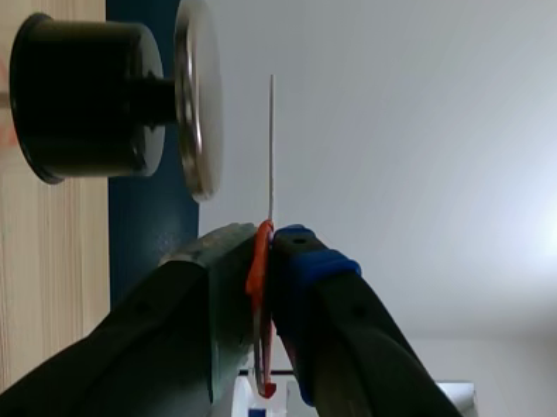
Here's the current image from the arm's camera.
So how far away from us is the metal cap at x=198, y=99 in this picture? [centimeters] about 11.7 cm
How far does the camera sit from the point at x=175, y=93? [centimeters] about 12.6 cm
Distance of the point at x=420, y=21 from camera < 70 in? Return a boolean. true
